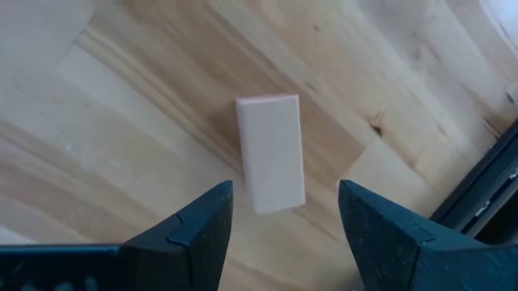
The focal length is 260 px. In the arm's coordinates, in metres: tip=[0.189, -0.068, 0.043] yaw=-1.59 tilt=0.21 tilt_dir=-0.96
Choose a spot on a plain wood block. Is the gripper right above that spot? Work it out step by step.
Plain wood block: at (269, 145)
Where the gripper would land: (272, 164)
Offset right in the picture ≈ -0.002 m
Offset up in the picture ≈ 0.012 m
Picture right, in the arm's axes = (cos(yaw), sin(yaw)) = (cos(-1.59), sin(-1.59)) = (-0.019, -1.000)
Picture up, in the arm's axes = (-sin(yaw), cos(yaw)) = (1.000, -0.019)
Move = offset right × picture right + offset up × picture up = -0.002 × (-0.019, -1.000) + 0.012 × (1.000, -0.019) = (0.012, 0.002) m
Goal = tip + move = (0.189, -0.068) + (0.012, 0.002) = (0.201, -0.066) m
Distance to move = √(0.012² + 0.002²) = 0.012 m
Lined up (within 0.02 m)? 0.012 < 0.02, so yes
